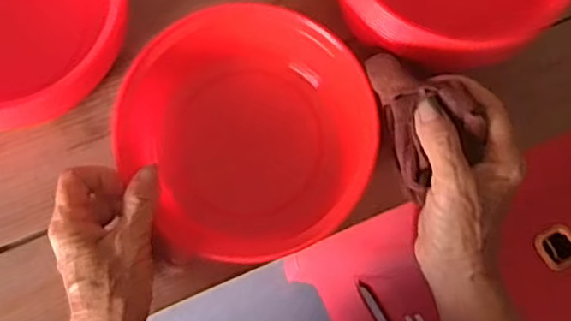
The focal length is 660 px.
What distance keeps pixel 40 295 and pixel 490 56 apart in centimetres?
35.6

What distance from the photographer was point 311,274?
3.687 ft

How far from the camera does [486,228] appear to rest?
403 mm

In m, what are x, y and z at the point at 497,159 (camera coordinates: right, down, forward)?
(0.128, -0.001, 0.411)

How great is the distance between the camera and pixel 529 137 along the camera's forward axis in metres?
0.537

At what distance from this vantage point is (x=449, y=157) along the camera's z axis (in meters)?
0.398

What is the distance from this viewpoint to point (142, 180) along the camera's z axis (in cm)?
41.5

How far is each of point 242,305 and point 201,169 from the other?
86.1 centimetres

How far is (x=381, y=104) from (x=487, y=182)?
3.29 inches

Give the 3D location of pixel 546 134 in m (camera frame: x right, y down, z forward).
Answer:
(0.206, -0.021, 0.539)

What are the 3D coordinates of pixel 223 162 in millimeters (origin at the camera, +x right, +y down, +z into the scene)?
(-46, 1, 475)

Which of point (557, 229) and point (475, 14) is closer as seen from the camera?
point (475, 14)

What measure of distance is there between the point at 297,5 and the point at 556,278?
1.392 feet

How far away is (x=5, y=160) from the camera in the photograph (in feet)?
1.539

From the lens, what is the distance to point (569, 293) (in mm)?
726

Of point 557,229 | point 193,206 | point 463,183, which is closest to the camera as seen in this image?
point 463,183

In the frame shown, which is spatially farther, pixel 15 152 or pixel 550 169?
pixel 550 169

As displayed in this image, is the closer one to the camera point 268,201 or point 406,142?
point 406,142

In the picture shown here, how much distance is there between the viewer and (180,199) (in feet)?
1.526

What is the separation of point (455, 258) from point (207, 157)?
0.182 metres

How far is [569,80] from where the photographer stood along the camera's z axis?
54.0cm

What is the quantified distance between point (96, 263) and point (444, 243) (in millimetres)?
207

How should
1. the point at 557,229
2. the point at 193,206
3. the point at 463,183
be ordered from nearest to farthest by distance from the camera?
1. the point at 463,183
2. the point at 193,206
3. the point at 557,229
